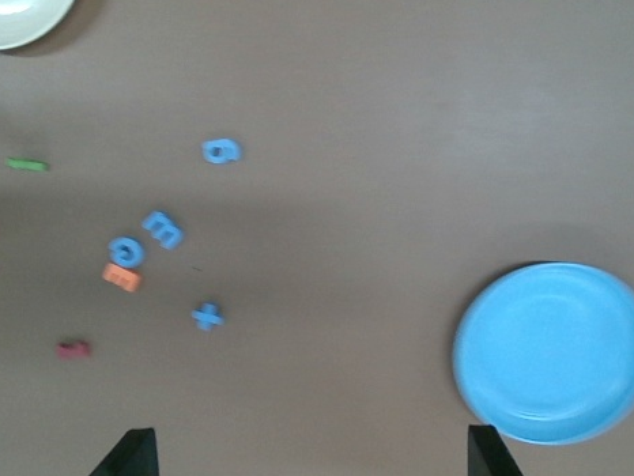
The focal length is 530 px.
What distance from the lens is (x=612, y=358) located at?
53.5cm

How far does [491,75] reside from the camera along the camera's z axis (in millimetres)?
512

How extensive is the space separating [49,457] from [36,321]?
164mm

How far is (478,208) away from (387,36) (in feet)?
0.641

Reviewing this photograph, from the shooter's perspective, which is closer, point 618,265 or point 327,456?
point 618,265

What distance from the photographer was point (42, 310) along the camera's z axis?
59.5 cm

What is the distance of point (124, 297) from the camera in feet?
1.915

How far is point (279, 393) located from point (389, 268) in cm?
18.6

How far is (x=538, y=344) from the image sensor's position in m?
0.544

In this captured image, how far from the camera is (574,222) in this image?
0.526m

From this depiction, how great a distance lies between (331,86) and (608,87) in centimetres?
27.5

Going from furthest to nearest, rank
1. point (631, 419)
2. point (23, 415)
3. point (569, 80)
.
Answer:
point (23, 415), point (631, 419), point (569, 80)

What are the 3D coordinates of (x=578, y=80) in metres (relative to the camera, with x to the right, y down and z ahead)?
(0.259, -0.155, 0.505)

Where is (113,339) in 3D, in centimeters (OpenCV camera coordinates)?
(-22.4, 11.2, 59.2)

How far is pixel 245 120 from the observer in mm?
542

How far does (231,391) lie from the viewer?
58.9 cm

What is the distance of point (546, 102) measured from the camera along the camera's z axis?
51.1 cm

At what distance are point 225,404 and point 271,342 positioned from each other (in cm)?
9.2

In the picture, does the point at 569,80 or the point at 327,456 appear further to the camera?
the point at 327,456

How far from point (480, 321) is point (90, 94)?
0.467m

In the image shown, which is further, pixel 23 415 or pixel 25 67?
pixel 23 415

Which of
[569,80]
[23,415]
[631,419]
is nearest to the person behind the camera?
[569,80]

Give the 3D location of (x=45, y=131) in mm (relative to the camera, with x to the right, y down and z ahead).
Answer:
(-282, -111, 563)
